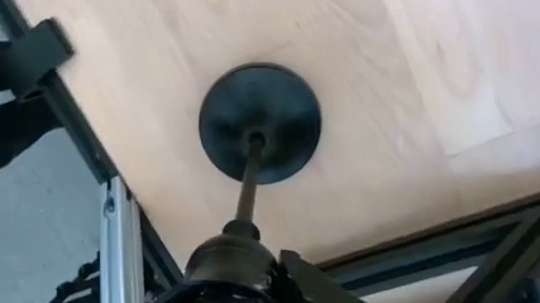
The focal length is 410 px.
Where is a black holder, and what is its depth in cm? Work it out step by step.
Location: (258, 123)
Opposite edges: (199, 123), (320, 123)
Apparent span = 320 - 199 = 121 px
Actual span ≈ 6.8 cm
Distance from the camera = focal length · actual span / apparent span = 410 · 6.8 / 121 = 23.0 cm
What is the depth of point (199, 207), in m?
0.28
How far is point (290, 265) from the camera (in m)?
0.10
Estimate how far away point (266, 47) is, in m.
0.22
